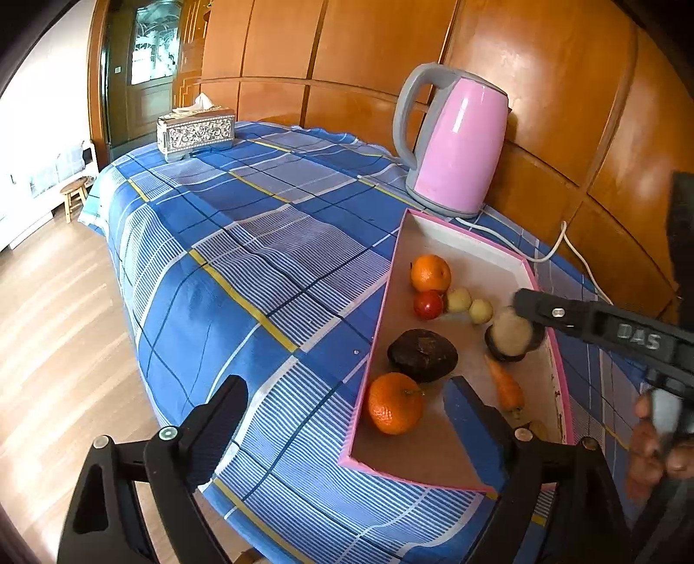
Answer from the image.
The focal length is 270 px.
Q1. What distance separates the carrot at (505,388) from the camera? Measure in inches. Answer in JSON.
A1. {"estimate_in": 7.1}

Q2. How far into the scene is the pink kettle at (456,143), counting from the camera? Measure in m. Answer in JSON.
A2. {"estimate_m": 0.321}

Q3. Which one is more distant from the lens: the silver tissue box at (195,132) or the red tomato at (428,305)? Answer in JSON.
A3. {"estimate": "silver tissue box"}

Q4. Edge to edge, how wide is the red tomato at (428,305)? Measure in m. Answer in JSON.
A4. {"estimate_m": 0.028}

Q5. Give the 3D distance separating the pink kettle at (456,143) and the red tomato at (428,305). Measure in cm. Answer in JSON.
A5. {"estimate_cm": 27.5}

